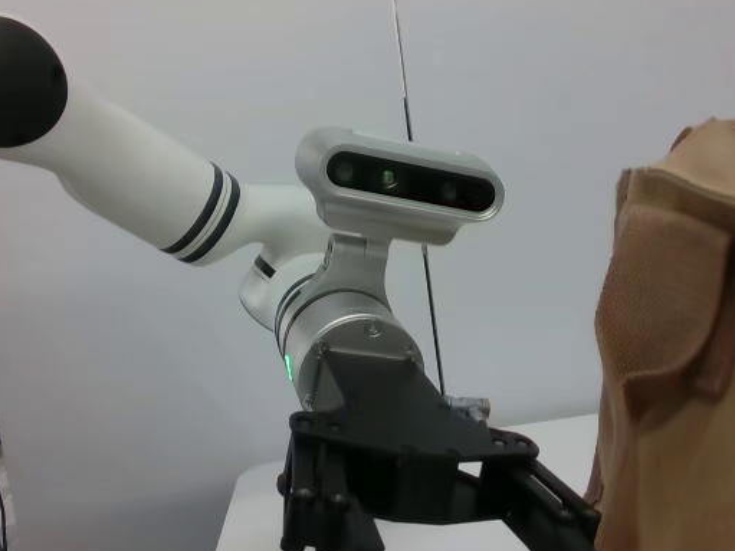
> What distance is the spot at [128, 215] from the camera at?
The z-distance from the camera to the spot at [128, 215] is 466 mm.
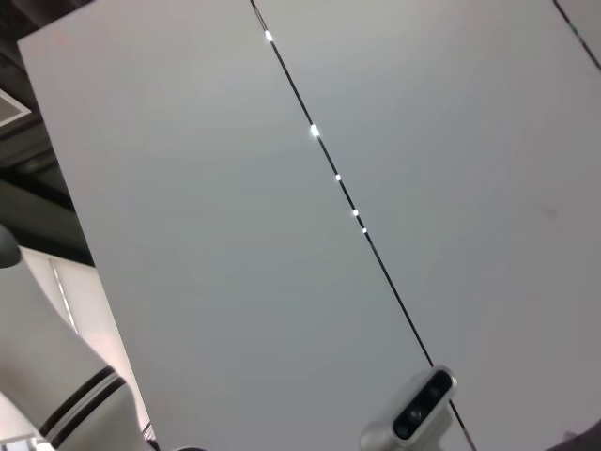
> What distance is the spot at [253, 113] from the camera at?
The z-distance from the camera to the spot at [253, 113] is 867 mm.
